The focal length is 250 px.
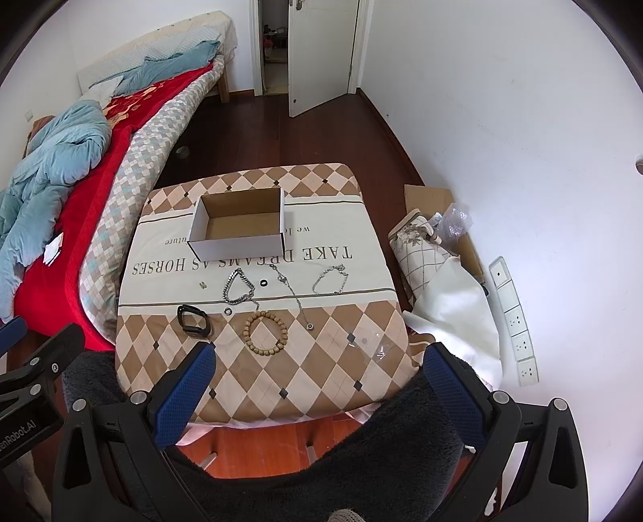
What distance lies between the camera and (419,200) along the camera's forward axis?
0.892 meters

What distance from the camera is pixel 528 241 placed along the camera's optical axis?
561 mm

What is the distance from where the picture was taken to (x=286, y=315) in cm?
42.9

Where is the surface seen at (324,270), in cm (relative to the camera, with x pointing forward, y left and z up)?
(47.5, -0.8, 0.4)

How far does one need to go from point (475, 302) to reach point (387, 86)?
60.40 inches

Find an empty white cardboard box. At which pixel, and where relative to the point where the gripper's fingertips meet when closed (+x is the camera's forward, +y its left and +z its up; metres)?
(239,229), offset (0.380, 0.174, 0.131)

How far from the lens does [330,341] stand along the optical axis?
0.411 m

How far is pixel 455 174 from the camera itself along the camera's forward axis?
0.896 metres

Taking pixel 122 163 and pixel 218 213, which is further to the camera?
pixel 122 163

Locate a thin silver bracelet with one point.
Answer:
[330,278]

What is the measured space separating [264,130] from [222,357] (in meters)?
1.590

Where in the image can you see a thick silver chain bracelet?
[238,287]

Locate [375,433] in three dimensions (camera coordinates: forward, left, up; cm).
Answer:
(29.1, -7.9, -22.7)

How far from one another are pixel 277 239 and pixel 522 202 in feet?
2.441

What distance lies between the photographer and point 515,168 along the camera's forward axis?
0.562 m

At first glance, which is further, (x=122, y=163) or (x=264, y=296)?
(x=122, y=163)

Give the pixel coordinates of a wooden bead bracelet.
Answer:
(265,332)

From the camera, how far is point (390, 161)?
138.5cm

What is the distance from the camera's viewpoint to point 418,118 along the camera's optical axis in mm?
1080

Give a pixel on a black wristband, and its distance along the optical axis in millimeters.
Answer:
(194, 320), 411 millimeters

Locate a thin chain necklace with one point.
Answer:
[293,295]

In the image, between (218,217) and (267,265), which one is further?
(218,217)

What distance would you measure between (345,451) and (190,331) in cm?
31.0
